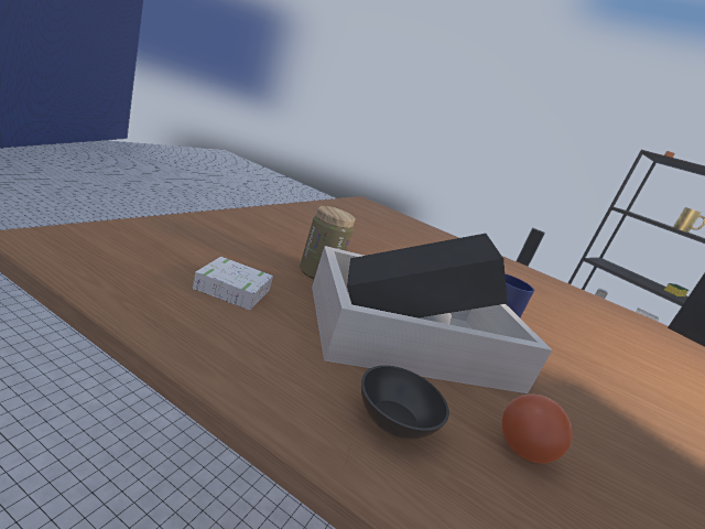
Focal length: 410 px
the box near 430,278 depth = 54.2 cm
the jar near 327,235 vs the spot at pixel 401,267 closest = The spot at pixel 401,267
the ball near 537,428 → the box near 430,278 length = 21.1 cm
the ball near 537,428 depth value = 41.7 cm
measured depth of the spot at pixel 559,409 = 43.0 cm
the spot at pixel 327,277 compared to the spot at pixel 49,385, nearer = The spot at pixel 327,277
